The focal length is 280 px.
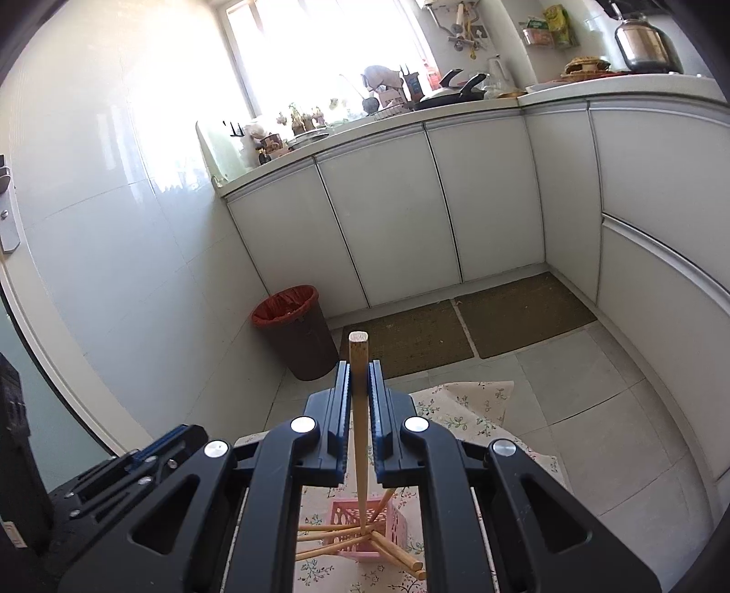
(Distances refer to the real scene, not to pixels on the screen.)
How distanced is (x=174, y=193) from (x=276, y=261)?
1.647 feet

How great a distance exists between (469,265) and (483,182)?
0.34 m

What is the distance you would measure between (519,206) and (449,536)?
114.0cm

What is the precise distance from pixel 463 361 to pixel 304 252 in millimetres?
711

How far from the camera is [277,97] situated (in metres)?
1.28

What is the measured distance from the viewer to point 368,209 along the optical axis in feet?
3.21

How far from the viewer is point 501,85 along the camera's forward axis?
0.91 meters

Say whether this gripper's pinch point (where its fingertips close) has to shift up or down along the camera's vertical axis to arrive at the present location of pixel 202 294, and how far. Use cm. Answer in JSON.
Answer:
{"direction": "up", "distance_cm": 5.8}

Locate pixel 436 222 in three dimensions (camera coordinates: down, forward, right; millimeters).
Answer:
(-292, 986, 283)

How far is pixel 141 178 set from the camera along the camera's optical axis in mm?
563

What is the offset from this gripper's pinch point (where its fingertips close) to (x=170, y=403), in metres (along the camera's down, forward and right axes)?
(0.215, 0.416, -0.468)

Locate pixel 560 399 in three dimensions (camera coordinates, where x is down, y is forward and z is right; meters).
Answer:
(0.268, 0.593, 0.549)

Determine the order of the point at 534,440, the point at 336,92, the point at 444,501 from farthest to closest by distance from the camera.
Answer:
the point at 336,92
the point at 534,440
the point at 444,501

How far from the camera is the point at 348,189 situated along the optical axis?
0.94 m

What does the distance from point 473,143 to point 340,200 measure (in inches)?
20.85

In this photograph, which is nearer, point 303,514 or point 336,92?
point 303,514

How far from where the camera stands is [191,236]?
764 mm

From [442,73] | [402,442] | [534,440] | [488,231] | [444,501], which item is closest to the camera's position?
[444,501]

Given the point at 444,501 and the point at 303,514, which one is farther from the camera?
the point at 303,514

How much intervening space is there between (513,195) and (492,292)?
1.382 ft

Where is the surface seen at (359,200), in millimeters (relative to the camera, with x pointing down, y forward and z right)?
(-361, 963, -3)

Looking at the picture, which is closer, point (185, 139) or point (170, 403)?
point (170, 403)

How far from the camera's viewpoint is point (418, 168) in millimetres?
888

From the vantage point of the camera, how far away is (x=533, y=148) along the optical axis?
78.9 cm

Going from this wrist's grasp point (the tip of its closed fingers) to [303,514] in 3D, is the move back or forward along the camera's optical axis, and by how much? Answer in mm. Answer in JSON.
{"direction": "forward", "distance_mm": 218}

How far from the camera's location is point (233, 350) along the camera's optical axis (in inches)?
33.95

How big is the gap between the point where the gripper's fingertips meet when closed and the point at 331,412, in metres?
0.04
